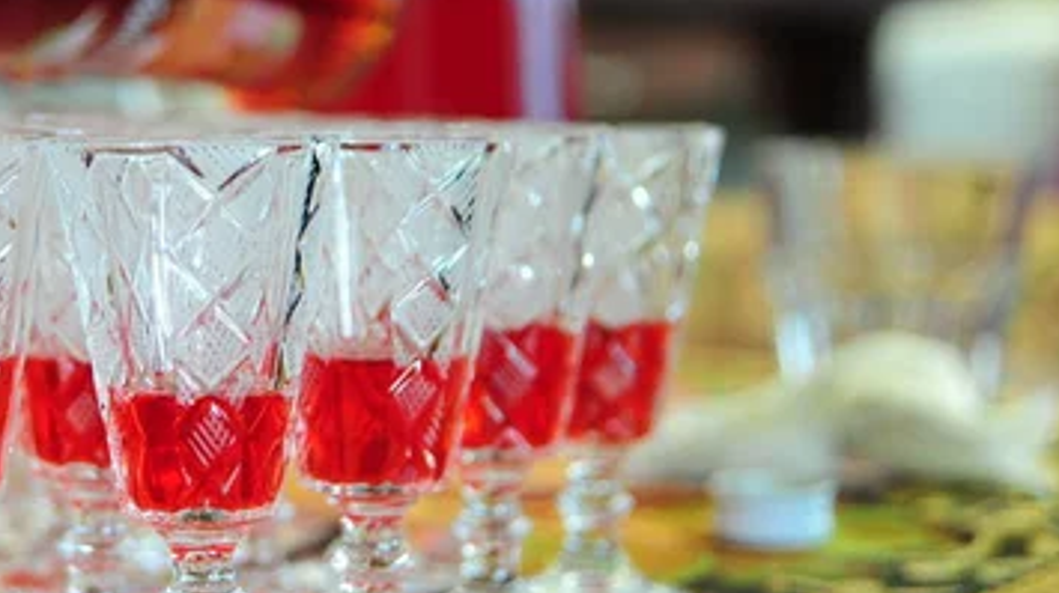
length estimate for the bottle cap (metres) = 0.031
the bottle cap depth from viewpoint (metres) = 0.871
